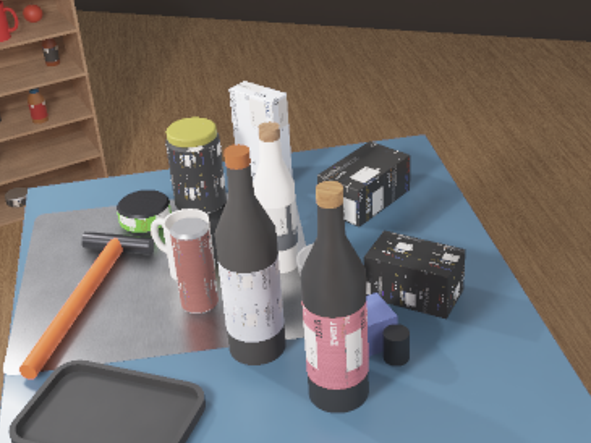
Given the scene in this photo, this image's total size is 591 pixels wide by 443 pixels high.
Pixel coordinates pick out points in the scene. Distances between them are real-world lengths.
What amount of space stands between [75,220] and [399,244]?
1.842 feet

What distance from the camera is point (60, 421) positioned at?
1.167 metres

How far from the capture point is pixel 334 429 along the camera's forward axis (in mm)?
1129

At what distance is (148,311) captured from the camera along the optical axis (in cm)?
134.1

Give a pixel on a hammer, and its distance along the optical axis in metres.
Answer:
(83, 293), 1.348 metres

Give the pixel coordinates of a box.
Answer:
(415, 274)

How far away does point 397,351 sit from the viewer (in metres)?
1.199

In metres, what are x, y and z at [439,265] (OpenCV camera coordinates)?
(0.196, 0.061, 1.267)

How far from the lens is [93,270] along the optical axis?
1.388 metres

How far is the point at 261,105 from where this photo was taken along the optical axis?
4.957 ft

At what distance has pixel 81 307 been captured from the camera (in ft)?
4.386

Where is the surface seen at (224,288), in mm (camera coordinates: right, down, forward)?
(-89, 84, 1184)

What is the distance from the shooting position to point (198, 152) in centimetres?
147.5

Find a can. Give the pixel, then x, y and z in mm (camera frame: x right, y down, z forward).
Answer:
(143,210), at (-241, -17, 1500)
